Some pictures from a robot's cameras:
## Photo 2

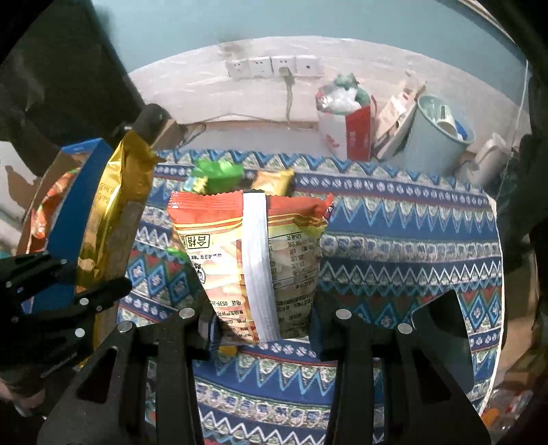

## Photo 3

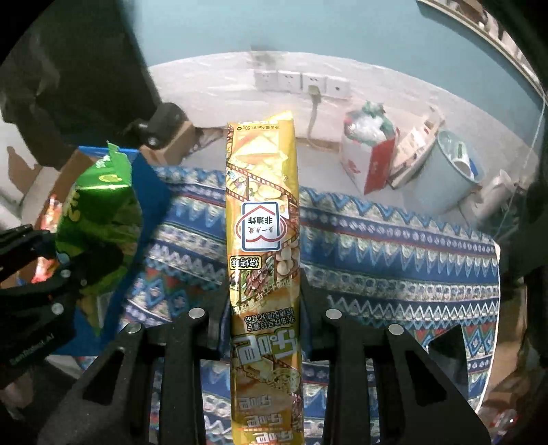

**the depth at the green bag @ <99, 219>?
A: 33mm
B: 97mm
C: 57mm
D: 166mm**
B

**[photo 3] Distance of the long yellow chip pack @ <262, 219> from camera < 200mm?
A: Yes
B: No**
A

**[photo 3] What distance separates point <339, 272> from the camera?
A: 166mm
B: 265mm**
B

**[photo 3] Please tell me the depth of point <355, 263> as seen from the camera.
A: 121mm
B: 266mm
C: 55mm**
B

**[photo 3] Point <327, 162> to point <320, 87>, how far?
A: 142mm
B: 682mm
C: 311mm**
C

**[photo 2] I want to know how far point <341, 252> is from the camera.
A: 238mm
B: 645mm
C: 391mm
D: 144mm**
A

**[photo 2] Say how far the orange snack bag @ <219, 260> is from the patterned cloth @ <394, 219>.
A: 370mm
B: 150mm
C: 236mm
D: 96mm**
C

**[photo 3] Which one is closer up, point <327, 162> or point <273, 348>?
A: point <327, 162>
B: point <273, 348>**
B

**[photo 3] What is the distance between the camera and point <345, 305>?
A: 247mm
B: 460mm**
A

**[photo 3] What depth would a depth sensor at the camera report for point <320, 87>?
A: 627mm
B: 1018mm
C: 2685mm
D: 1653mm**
A

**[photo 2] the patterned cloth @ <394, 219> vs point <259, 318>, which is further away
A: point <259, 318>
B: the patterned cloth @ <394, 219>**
B

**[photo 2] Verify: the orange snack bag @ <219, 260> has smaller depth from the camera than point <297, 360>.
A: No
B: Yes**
B

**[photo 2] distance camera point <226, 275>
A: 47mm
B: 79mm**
B

